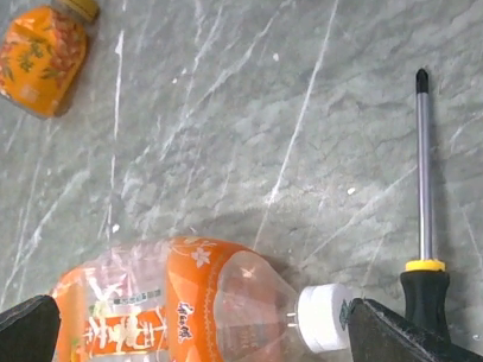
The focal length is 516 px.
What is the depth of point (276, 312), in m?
0.258
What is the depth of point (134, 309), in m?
0.273
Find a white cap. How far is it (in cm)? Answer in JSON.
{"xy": [323, 318], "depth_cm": 22.4}
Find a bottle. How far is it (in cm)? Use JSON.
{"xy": [173, 341], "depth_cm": 24.8}
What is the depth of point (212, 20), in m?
0.370
